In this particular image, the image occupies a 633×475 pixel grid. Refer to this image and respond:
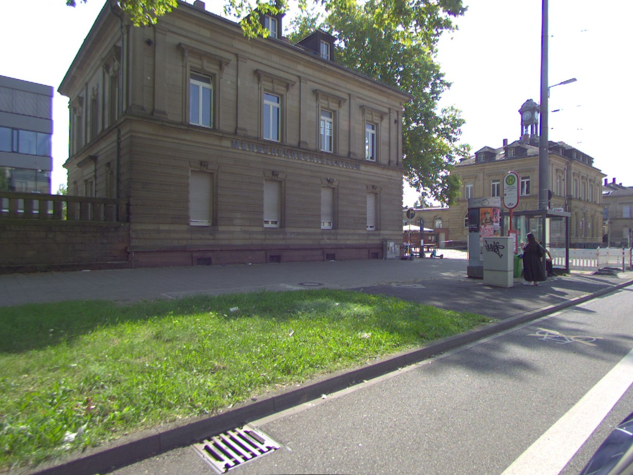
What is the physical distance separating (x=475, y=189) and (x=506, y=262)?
40.5 metres

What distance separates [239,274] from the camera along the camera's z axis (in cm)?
1250

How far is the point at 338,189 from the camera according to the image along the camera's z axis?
20.5 meters

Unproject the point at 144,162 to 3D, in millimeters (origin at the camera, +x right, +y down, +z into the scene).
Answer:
(-6212, -2614, 14110)

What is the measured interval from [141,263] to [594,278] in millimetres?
16408

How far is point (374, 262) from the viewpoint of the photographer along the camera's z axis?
1909cm

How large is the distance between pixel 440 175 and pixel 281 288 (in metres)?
26.1

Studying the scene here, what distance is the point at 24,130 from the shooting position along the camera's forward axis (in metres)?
40.2

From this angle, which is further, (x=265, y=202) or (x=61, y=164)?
(x=61, y=164)

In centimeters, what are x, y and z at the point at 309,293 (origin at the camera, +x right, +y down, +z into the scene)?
(-17, 120, 879)

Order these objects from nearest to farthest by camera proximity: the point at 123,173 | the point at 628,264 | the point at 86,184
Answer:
the point at 123,173 → the point at 86,184 → the point at 628,264

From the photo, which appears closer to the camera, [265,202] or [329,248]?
[265,202]

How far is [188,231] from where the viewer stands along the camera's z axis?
49.8 ft

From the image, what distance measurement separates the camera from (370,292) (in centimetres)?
927

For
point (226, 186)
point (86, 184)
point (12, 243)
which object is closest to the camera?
point (12, 243)

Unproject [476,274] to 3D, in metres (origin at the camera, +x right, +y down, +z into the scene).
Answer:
(5.65, 1.26, 13.92)

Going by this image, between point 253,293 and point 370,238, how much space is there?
14.6 m

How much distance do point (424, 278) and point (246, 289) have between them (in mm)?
6843

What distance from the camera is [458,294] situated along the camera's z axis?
32.2 ft

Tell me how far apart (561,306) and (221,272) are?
9.67 m

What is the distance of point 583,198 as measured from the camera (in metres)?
47.2

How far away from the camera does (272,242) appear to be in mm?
17782
